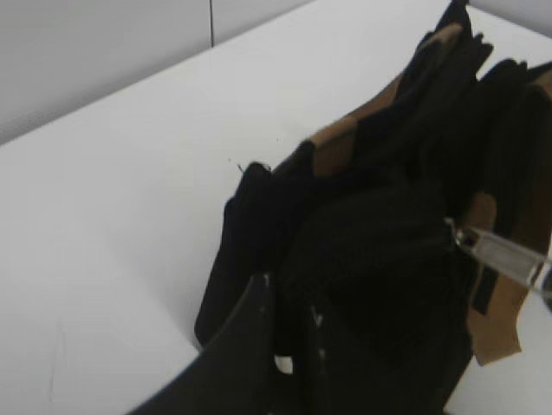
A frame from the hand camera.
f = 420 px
<question>What's the spatial distance between the point at (386, 62) and the point at (204, 28) in millimeters?</question>
<answer>Approximately 254 mm.</answer>
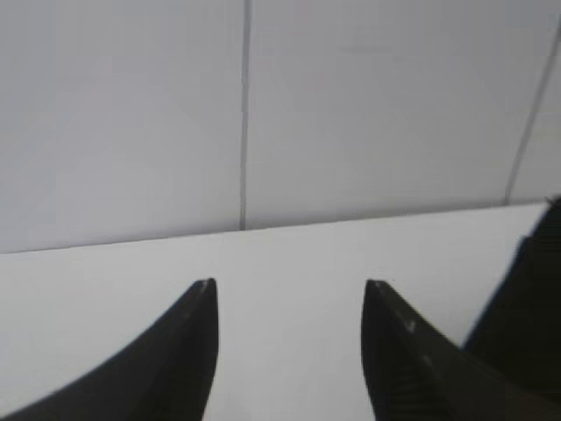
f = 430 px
<question>What's the spatial distance between the point at (338, 188) and the point at (192, 190) in millimeters?</question>
<answer>Approximately 196 mm.</answer>
